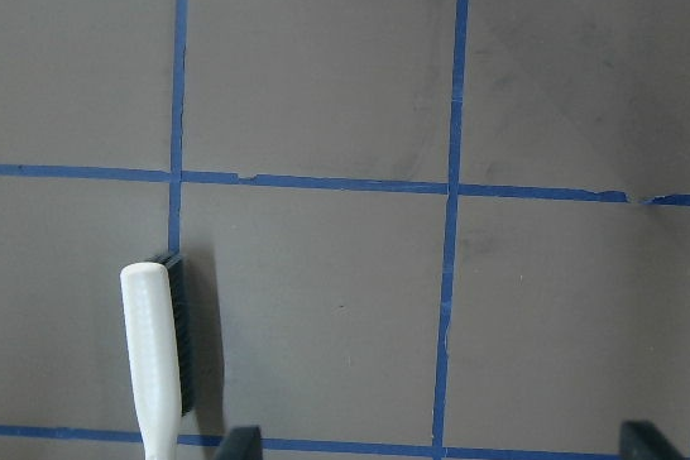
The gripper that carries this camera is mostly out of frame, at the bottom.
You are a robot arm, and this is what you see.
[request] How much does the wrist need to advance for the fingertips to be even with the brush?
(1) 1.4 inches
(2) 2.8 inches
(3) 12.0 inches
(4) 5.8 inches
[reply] 3
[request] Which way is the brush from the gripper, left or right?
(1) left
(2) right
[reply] 1
